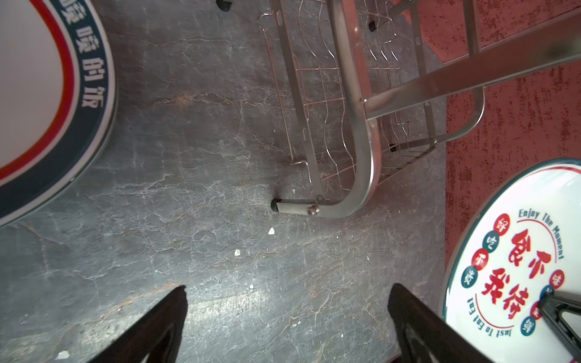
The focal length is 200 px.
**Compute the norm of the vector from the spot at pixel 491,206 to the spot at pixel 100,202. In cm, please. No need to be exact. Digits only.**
32

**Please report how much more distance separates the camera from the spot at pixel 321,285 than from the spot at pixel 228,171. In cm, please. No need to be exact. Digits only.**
8

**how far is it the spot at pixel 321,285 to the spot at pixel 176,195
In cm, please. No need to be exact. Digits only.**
23

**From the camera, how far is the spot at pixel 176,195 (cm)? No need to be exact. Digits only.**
20

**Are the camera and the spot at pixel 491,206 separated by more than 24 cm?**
no

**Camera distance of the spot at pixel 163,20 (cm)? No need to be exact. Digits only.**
20

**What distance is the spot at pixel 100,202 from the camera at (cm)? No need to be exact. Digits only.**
17

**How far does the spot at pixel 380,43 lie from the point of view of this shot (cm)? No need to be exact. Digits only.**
43

